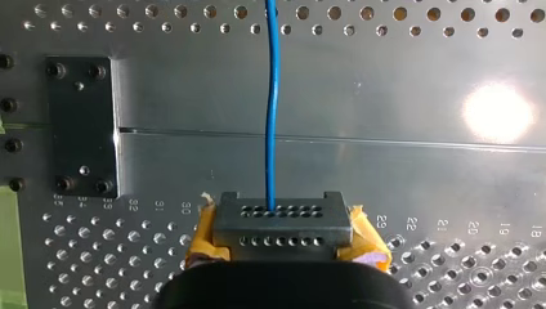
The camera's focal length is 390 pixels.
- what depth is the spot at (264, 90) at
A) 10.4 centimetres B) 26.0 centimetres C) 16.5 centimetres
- B
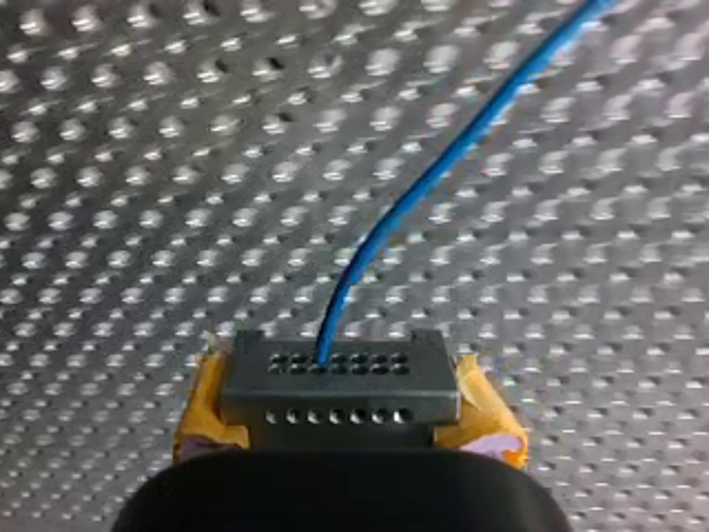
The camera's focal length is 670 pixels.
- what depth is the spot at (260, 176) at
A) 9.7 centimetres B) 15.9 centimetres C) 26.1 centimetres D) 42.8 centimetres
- C
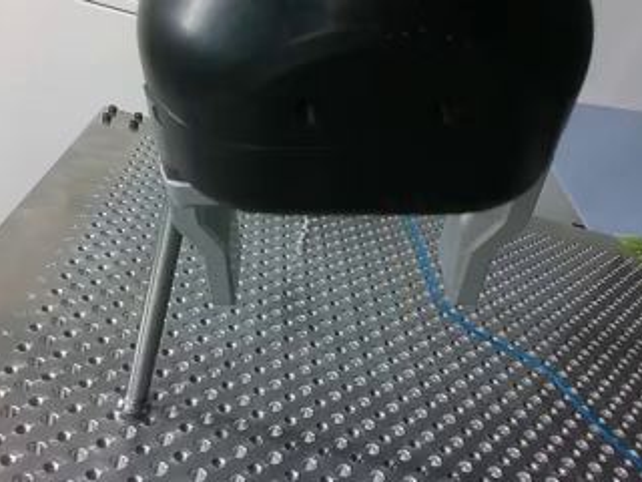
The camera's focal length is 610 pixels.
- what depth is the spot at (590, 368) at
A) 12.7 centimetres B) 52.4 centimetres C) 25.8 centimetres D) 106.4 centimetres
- B
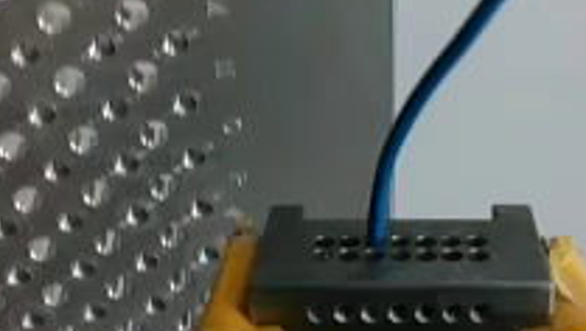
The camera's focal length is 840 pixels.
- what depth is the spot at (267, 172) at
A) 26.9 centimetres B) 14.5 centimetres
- A
